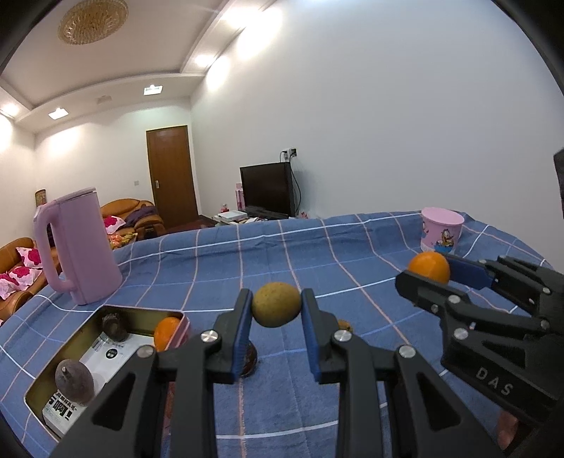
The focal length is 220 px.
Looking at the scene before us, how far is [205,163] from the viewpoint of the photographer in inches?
137.20

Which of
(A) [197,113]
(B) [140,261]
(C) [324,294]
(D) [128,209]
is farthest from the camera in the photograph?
(A) [197,113]

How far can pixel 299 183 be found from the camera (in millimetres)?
1735

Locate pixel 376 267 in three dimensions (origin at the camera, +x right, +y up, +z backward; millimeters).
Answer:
(179, -48, -353)

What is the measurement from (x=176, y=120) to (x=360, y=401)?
478.7cm

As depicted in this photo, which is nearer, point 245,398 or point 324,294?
point 245,398

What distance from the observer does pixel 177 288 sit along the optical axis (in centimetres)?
34.7

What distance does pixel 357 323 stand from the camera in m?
0.23

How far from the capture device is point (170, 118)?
348.3cm

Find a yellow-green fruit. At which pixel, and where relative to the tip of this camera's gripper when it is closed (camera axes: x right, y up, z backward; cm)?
(277, 305), offset (0.1, 0.2, 2.5)

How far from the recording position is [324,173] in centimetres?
147.8

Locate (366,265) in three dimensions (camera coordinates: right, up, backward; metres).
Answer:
(0.164, -0.044, -0.366)

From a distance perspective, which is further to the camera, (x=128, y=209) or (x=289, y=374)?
(x=128, y=209)

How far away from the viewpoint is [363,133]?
1109 mm

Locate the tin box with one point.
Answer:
[63,352]

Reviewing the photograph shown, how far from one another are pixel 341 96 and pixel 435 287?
1.45 m

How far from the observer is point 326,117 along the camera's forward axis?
129.1 centimetres

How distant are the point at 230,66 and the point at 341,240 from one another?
2875 millimetres

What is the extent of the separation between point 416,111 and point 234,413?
1281mm
